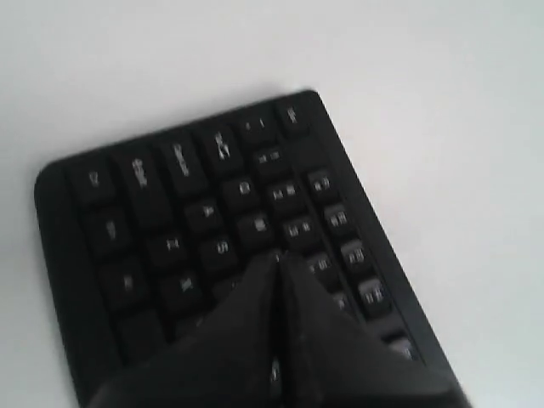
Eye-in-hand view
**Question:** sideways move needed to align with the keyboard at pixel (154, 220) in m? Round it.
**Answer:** Left 0.05 m.

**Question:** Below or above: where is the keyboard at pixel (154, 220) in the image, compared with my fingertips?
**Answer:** Above.

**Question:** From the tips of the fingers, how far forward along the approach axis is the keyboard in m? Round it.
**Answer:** 0.06 m.

